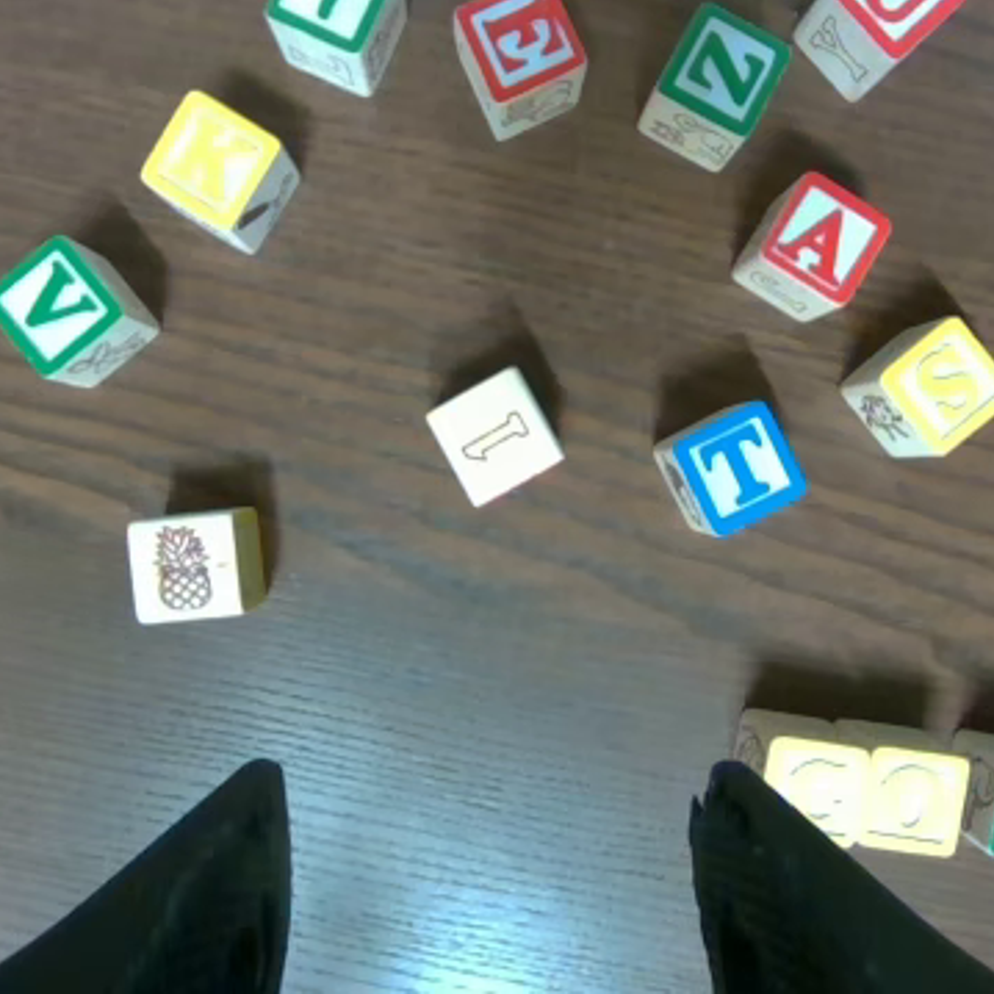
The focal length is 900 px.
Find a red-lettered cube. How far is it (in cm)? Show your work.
Location: (820, 236)
Edge pixels: (778, 306), (848, 193)
Apparent size = √((848 − 778)² + (306 − 193)²) = 133 px
True size ≈ 3.7 cm
Distance from the camera = focal length × true size ÷ apparent size = 900 × 3.7 ÷ 133 = 25.0 cm
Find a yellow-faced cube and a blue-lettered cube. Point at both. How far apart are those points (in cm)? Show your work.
Yellow-faced cube: at (931, 389), depth ≈ 25.6 cm
Blue-lettered cube: at (729, 463), depth ≈ 25.6 cm
Difference in the image plane ≈ 6.2 cm
Depth difference = 25.6 − 25.6 = 0.0 cm
Straight-line distance = √(difference in the image plane² + depth difference²) = √(6.2² + 0.0²) = 6.2 cm
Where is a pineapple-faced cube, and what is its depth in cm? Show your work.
Location: (192, 552)
Edge pixels: (131, 575), (260, 559)
Apparent size = √((260 − 131)² + (575 − 559)²) = 130 px
True size ≈ 3.6 cm
Distance from the camera = focal length × true size ÷ apparent size = 900 × 3.6 ÷ 130 = 24.9 cm
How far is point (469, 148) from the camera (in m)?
0.283
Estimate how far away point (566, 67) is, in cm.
25.3
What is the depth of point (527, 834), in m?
0.290
